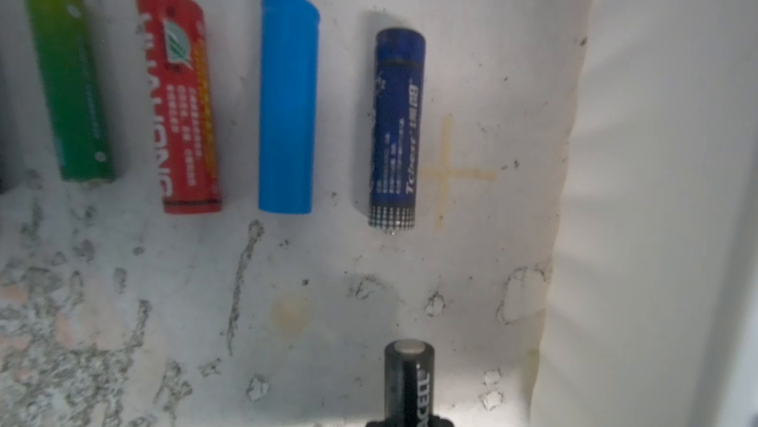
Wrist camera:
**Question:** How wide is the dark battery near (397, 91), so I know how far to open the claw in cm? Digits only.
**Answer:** 1.2

